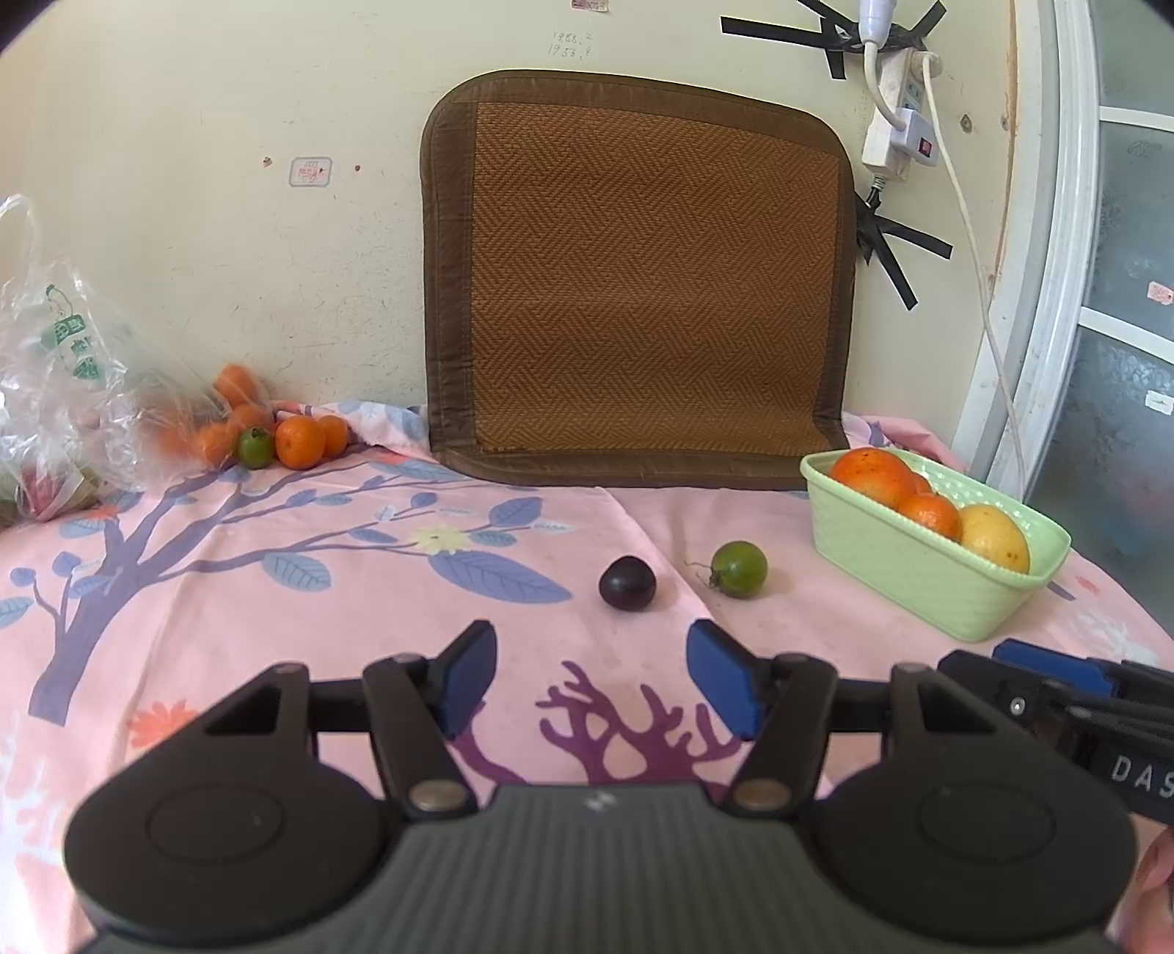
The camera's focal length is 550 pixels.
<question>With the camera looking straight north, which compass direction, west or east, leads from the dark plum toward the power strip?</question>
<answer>east</answer>
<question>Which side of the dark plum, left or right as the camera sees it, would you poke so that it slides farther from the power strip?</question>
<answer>right</answer>
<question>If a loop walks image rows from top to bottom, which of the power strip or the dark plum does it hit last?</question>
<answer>the dark plum</answer>
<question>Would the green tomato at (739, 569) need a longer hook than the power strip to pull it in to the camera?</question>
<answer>no</answer>
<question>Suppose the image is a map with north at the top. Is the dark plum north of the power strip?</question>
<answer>no</answer>
